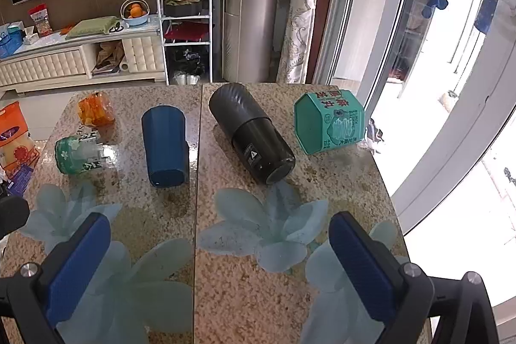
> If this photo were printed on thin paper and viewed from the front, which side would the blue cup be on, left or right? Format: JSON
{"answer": "left"}
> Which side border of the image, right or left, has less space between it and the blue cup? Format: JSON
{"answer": "left"}
